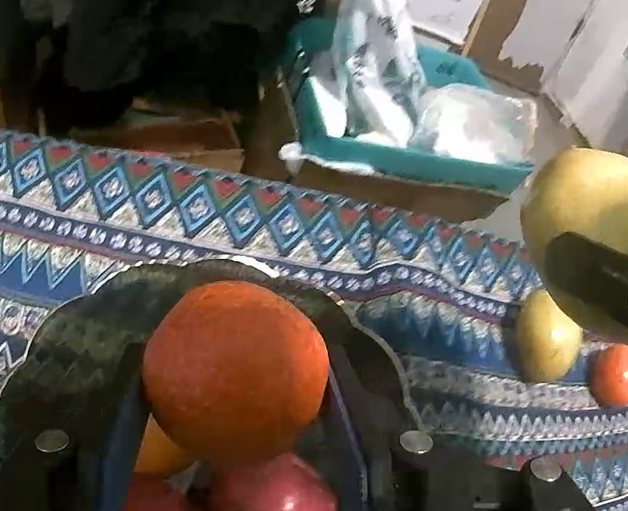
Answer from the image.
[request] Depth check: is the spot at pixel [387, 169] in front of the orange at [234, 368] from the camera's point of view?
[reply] No
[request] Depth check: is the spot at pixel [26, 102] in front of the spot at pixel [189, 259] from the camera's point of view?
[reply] No
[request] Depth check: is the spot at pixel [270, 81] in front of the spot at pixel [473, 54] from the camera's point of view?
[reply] Yes
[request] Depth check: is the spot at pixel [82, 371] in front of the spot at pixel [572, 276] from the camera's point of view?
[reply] No
